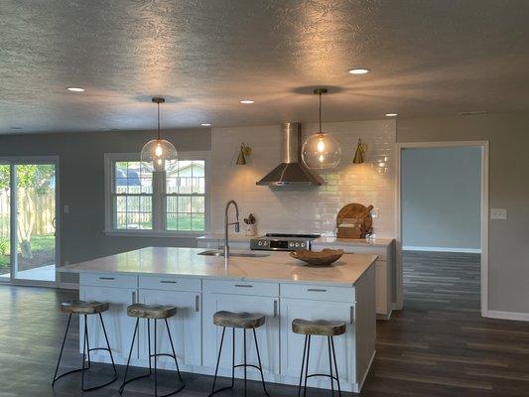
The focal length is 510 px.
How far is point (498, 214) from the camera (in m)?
5.625
